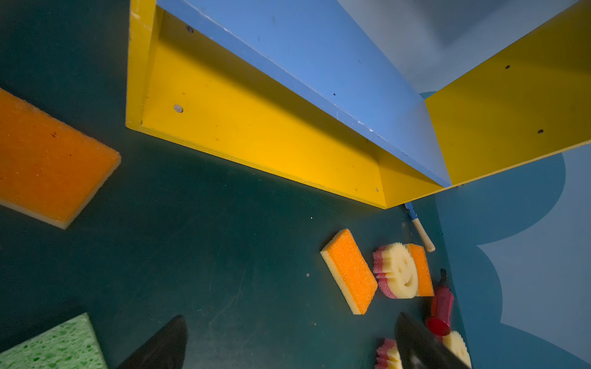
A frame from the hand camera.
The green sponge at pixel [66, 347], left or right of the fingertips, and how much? left by 149 millimetres
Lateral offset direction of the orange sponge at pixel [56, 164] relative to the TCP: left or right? left
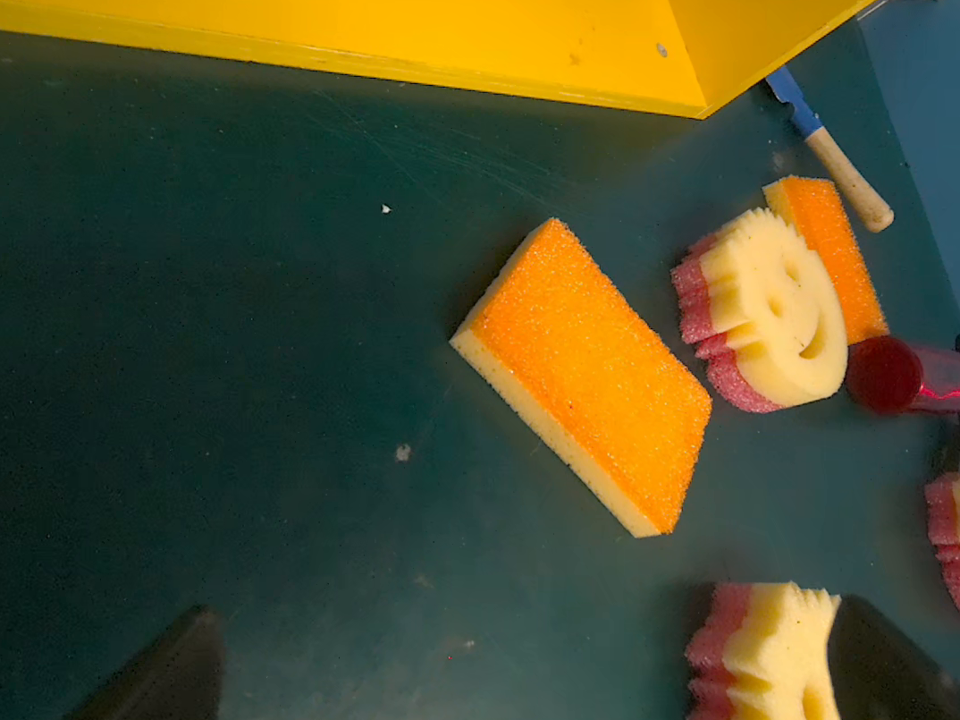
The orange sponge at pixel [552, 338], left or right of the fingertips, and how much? right by 14 millimetres
